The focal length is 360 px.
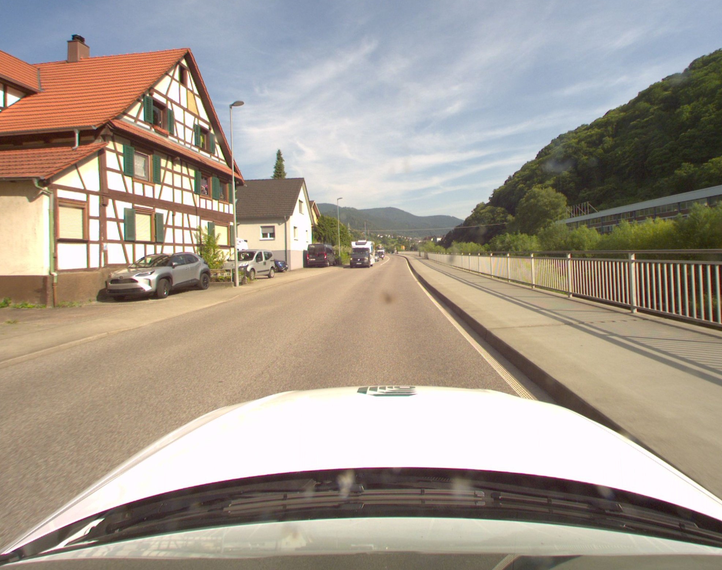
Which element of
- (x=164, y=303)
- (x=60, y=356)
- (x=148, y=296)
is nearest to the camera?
(x=60, y=356)

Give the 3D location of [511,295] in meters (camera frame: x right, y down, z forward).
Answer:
(4.38, 0.28, 10.17)

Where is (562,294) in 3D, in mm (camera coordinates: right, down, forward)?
(5660, 252, 9705)

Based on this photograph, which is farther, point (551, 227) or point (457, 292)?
point (551, 227)

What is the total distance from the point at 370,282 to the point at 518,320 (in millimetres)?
12513

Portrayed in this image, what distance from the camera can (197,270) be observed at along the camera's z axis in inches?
570

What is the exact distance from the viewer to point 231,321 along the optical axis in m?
8.50

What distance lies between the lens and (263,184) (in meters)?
36.2

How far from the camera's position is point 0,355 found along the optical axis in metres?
5.75

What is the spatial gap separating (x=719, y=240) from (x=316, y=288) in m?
41.9

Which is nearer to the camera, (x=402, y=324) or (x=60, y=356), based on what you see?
(x=60, y=356)

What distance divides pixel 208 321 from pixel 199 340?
6.27ft

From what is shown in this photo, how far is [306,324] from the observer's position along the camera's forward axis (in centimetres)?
807

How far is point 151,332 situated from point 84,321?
8.05ft

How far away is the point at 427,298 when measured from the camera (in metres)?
11.8

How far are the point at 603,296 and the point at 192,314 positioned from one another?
9.97m

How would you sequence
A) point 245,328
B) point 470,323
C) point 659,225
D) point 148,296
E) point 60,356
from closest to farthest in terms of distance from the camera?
point 60,356 → point 470,323 → point 245,328 → point 148,296 → point 659,225

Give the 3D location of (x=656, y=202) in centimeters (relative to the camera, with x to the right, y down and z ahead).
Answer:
(6030, -1641, 6764)

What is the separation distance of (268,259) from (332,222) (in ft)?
159

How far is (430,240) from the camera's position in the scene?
6013 centimetres

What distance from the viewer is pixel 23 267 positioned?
11.3 m

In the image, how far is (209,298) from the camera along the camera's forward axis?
12678mm

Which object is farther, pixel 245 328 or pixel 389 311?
pixel 389 311
